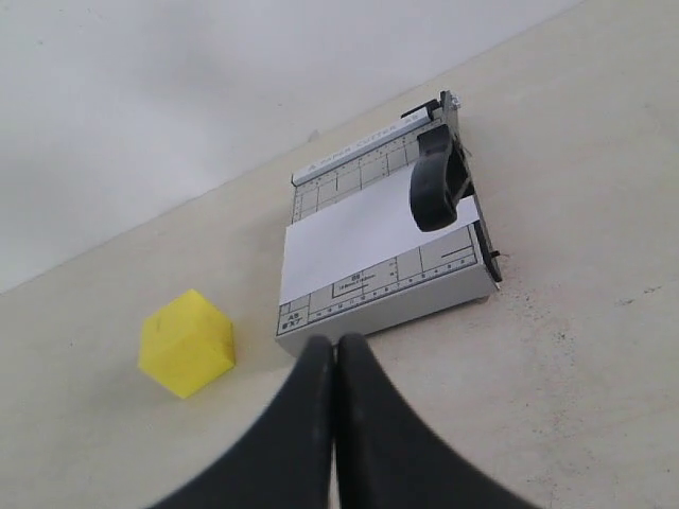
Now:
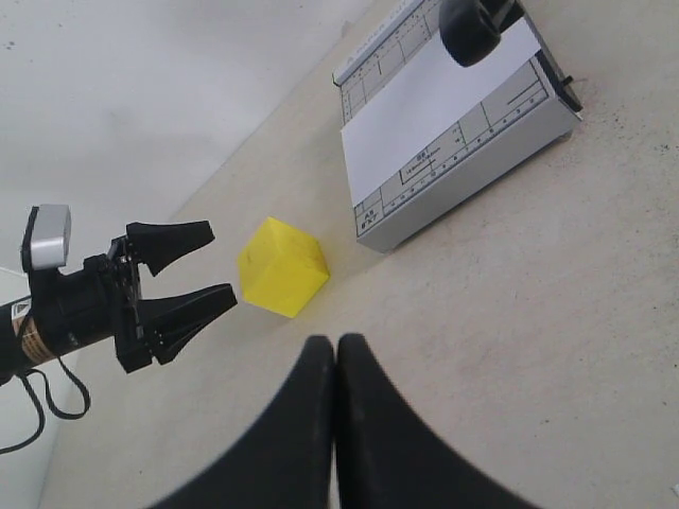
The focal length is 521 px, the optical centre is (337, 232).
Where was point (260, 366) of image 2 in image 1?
[131, 442]
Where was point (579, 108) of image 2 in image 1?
[499, 280]
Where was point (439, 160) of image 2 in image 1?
[371, 287]
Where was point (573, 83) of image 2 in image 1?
[499, 256]
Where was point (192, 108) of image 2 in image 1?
[145, 159]
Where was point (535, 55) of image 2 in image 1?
[473, 223]
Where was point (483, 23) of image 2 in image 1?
[446, 203]
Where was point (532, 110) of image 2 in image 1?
[460, 270]
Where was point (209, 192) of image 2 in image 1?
[132, 241]
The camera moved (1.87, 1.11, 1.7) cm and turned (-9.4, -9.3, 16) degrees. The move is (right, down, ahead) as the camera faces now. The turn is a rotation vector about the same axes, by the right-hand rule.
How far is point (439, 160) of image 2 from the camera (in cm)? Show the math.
Match in image 1: (371, 287)
Lens distortion: small
Corrected for the turn = (371, 287) rotated by (9.4, 9.3, -16) degrees = (459, 179)
Shift in x = 459 − 439 = 20 px
Pixels from centre = 459 − 337 = 122 px
Depth = (focal length × move right − pixels from centre × move ahead) ÷ shift = (521 × 1.87 − 122 × 1.7) ÷ 20 = (974.27 − 207.4) ÷ 20 = 766.87 ÷ 20 = 38.3 cm
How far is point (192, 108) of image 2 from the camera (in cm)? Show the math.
Match in image 1: (145, 159)
Lens distortion: small
Corrected for the turn = (145, 159) rotated by (9.4, 9.3, -16) degrees = (208, 120)
Shift in x = 208 − 192 = 16 px
Pixels from centre = 208 − 337 = -129 px
Depth = (focal length × move right − pixels from centre × move ahead) ÷ shift = (521 × 1.87 − (-129) × 1.7) ÷ 16 = (974.27 − (-219.3)) ÷ 16 = 1193.57 ÷ 16 = 74.6 cm
